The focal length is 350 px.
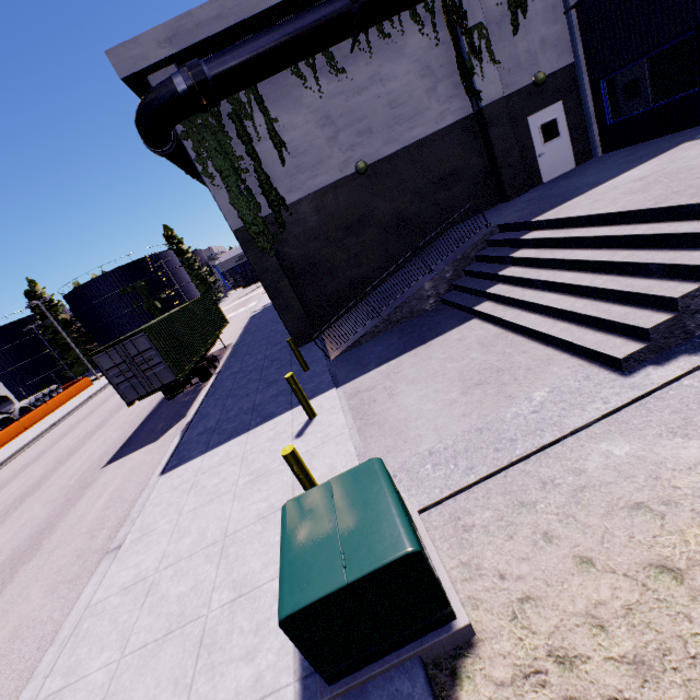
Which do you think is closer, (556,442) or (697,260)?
(556,442)

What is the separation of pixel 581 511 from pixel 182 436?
34.4ft

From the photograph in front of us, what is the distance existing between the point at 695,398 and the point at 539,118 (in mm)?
13303

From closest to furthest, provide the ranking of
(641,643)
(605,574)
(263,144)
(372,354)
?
(641,643) → (605,574) → (372,354) → (263,144)

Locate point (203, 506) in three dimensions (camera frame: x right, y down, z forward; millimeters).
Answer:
(-2850, 3064, 6832)

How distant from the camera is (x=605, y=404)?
4793mm

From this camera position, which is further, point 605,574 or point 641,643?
point 605,574

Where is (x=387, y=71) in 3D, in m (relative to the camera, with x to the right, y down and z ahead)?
(1.32, -9.76, 12.27)

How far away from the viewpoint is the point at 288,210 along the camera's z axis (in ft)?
42.5

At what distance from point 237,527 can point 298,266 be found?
998cm

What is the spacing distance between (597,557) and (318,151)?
44.3ft

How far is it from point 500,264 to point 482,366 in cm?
429

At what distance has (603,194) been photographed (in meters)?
8.48

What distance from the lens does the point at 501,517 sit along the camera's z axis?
4.10 metres

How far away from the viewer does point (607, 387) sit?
5.03 m

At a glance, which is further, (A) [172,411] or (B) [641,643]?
(A) [172,411]

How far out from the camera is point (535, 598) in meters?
3.25

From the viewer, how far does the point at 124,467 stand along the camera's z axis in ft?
37.9

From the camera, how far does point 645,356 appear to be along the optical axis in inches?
202

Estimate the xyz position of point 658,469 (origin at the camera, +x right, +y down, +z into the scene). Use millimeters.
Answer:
(3345, 1297, 3789)

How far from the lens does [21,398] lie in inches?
2195

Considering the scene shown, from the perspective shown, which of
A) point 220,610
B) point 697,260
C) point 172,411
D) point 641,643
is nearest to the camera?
point 641,643

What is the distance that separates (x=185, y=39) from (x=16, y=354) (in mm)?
65835
